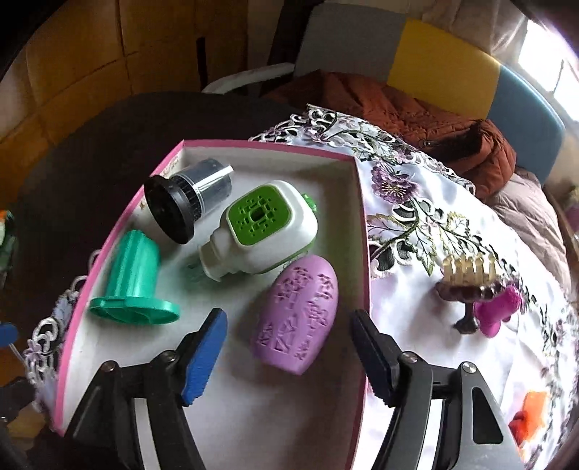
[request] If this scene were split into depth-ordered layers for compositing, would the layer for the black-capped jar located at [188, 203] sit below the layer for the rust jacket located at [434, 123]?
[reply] no
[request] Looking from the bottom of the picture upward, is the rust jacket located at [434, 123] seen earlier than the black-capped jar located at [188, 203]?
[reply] no
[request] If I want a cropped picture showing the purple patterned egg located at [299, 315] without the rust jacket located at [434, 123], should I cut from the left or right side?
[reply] right
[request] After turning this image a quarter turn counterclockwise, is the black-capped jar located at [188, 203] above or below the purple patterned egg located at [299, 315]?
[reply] below
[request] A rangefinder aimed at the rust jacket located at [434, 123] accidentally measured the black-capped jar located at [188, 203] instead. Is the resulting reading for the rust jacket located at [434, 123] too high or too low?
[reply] too low
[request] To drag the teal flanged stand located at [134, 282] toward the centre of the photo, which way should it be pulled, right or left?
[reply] right
